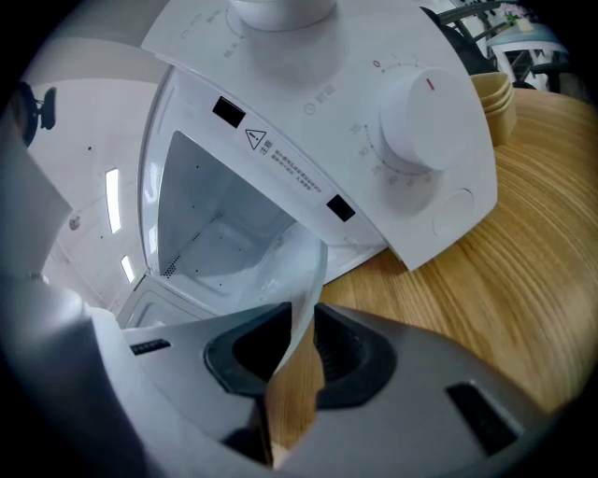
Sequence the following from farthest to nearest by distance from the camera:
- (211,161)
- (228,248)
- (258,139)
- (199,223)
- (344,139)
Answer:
(228,248)
(199,223)
(211,161)
(258,139)
(344,139)

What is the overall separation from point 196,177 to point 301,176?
21.1 centimetres

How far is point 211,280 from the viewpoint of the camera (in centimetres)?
27.8

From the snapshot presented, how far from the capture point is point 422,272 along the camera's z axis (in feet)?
0.321

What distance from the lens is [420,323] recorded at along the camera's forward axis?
7.8cm

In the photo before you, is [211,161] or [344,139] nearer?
[344,139]

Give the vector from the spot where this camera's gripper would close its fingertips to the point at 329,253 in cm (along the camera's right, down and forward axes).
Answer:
(3.1, -3.6, 2.4)

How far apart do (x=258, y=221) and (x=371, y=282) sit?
1.134ft

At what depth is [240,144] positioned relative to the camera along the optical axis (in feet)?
0.251

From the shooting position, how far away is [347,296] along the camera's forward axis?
0.489ft

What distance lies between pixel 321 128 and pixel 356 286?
150 mm

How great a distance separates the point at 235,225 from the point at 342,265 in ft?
1.194

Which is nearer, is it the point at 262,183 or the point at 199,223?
the point at 262,183

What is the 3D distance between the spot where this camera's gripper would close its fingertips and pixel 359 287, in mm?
77

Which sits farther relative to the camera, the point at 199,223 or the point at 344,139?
the point at 199,223

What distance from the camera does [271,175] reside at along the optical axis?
0.089 meters

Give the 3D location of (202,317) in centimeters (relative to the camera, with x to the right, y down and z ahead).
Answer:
(-20.0, 16.3, 22.0)

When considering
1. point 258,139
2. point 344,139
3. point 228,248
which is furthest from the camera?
point 228,248

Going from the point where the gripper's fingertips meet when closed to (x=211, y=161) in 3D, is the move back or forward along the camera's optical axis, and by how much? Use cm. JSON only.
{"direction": "forward", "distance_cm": 8.9}

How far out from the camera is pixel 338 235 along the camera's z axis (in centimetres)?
11.6

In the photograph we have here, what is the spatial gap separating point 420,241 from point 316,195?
7.6cm

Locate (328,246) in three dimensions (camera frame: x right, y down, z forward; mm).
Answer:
(22, 10, 124)

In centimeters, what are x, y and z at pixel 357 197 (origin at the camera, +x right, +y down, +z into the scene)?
(2.5, -1.8, 6.3)

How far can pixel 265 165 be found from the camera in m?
0.085

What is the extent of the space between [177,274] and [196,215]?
0.132 metres

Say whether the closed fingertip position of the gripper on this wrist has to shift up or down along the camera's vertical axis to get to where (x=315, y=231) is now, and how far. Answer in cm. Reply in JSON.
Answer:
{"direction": "up", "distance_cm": 5.7}

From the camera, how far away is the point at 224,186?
309mm
